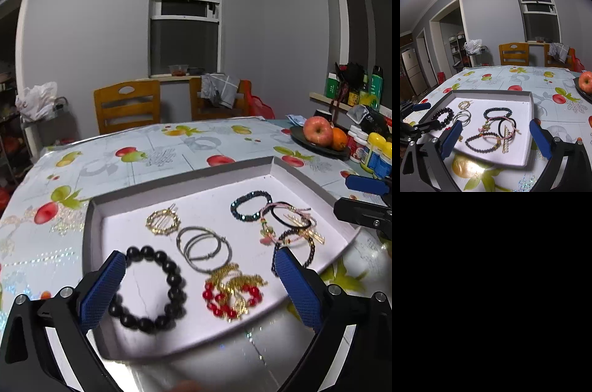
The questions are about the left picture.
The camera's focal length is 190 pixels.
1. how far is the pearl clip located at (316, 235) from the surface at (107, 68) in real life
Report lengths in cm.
About 133.1 cm
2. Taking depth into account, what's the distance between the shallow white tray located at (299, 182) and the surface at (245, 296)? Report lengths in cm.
About 19.7 cm
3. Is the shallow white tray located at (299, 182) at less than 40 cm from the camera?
Yes
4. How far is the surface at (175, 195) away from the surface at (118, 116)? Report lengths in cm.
About 101.3 cm
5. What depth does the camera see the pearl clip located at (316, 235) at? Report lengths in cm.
About 20.2 cm
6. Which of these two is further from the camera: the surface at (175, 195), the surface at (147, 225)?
The surface at (175, 195)
